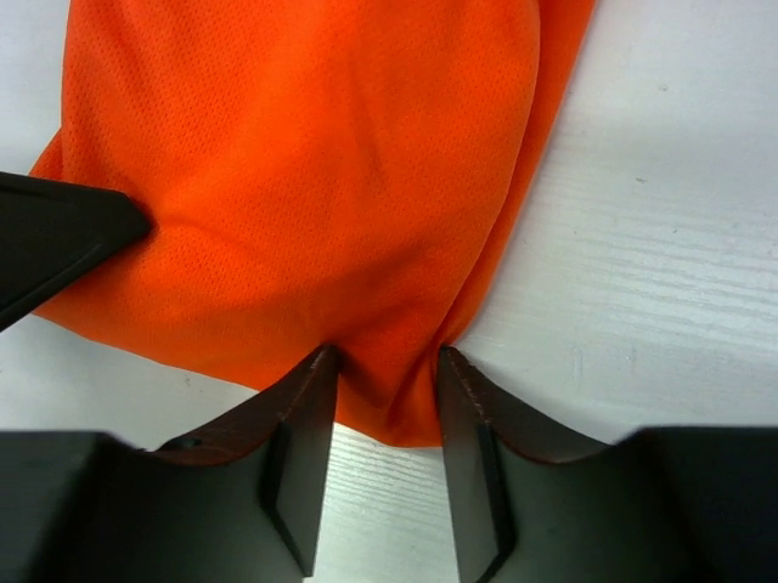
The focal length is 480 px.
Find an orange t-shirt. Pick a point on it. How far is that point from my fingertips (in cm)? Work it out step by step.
Where the fingertips would meet: at (384, 356), depth ≈ 14.9 cm
Orange t-shirt: at (328, 158), depth ≈ 12.8 cm
Forward = object depth − fingertip depth = 12.8 − 14.9 = -2.1 cm
Right of the fingertips ≈ -1.5 cm
Down from the fingertips ≈ -5.6 cm
Straight-line distance = √(forward² + right² + down²) = √((-2.1)² + (-1.5)² + (-5.6)²) = 6.2 cm
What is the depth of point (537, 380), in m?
0.145
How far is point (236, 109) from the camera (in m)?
0.136
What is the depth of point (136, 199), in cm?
14.6
